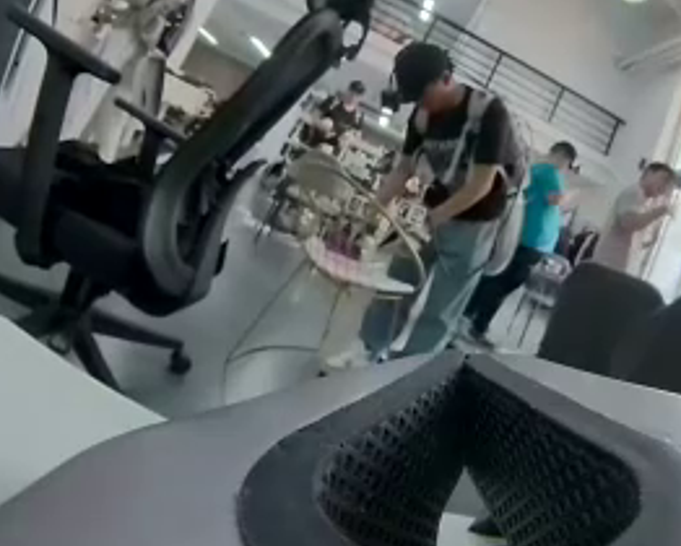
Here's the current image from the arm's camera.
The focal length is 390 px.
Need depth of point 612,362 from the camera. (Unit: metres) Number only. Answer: 0.723
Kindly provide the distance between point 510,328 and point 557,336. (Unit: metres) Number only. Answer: 2.146
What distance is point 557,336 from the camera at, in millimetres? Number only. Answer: 1155
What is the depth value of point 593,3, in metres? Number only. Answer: 4.352
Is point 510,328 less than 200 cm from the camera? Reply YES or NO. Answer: NO
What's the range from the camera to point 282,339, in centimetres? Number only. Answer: 174.1
